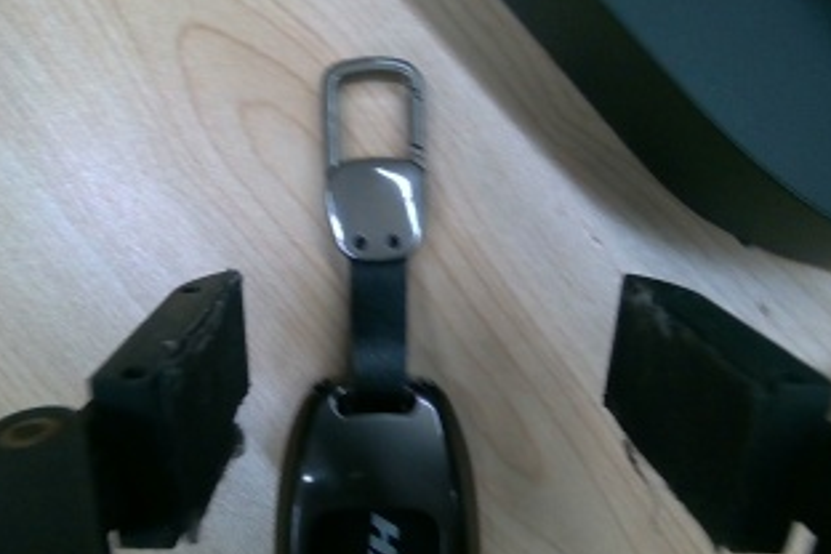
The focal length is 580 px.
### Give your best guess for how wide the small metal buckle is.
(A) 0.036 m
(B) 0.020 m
B

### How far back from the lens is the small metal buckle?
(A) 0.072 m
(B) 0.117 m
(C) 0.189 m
B

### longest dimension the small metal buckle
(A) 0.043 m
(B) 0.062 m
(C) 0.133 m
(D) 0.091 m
A

